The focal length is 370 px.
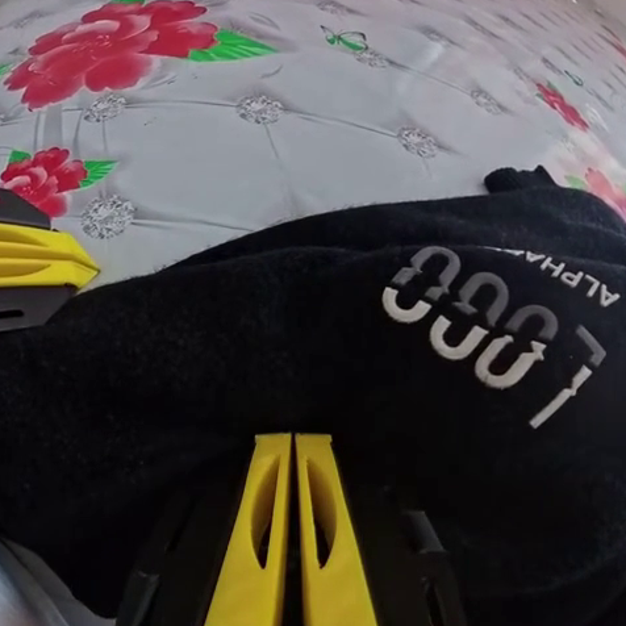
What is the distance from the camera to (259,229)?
0.228 meters

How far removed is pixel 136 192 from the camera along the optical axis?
0.226 m

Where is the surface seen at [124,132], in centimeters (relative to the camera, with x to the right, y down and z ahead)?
(-12.9, -14.3, 24.6)

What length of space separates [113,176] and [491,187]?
27.1cm

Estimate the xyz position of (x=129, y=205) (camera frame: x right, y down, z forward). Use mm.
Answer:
(-112, -75, 222)

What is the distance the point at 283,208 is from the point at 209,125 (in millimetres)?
92

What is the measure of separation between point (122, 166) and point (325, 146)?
0.138m

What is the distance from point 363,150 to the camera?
27.2 cm

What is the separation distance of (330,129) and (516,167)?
168mm

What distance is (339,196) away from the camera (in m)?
0.249

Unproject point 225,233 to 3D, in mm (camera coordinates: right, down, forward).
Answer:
(-51, -49, 223)

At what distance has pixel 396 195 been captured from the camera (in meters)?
0.260

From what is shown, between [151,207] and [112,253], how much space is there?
0.039 metres

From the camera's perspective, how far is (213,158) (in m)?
0.245

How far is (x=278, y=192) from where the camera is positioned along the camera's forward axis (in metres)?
0.242

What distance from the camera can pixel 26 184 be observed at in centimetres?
22.0

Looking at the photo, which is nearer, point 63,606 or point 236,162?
point 63,606

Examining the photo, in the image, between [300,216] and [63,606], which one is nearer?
[63,606]

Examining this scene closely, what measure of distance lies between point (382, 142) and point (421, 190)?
0.049 m

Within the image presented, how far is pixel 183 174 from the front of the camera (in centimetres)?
23.7
